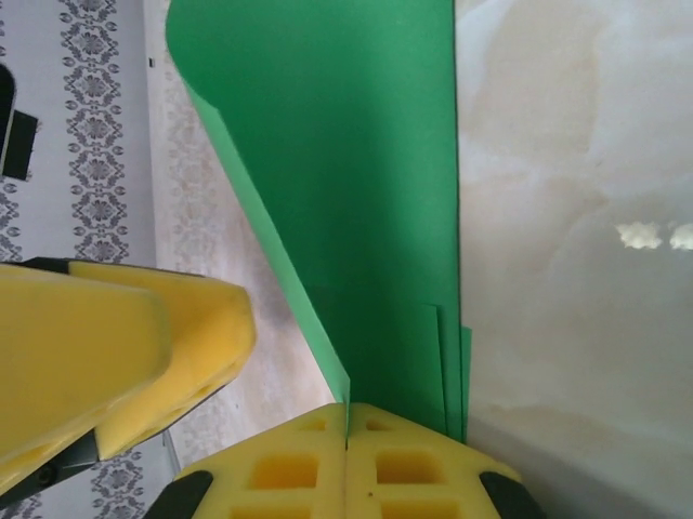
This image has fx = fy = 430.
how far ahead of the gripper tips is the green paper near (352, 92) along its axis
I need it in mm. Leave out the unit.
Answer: 24
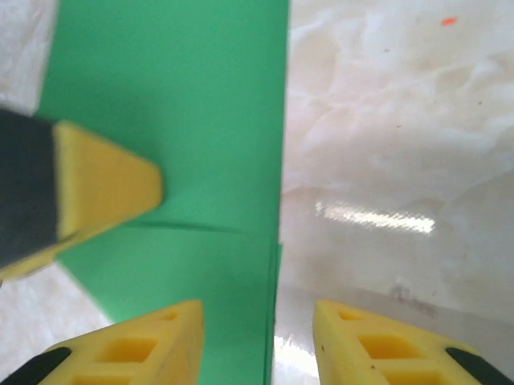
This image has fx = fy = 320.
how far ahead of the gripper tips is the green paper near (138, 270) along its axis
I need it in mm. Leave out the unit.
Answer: 63
